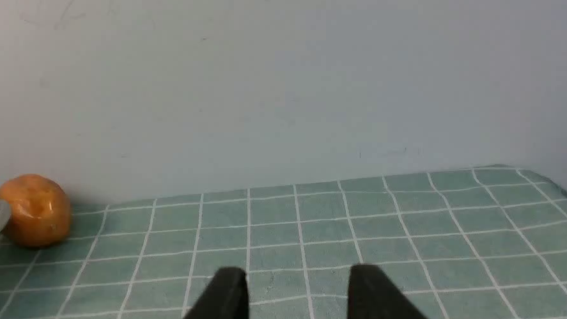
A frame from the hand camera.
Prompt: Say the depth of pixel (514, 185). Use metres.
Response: ~0.548 metres.

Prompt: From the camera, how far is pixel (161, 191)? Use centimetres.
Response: ~59.0 centimetres.

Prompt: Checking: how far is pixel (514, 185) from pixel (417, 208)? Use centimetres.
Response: ~10.0 centimetres.

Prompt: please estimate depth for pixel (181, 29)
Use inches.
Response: ~20.3 inches.

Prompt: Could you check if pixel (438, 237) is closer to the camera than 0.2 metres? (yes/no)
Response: No.

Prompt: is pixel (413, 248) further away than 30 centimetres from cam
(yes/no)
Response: Yes.

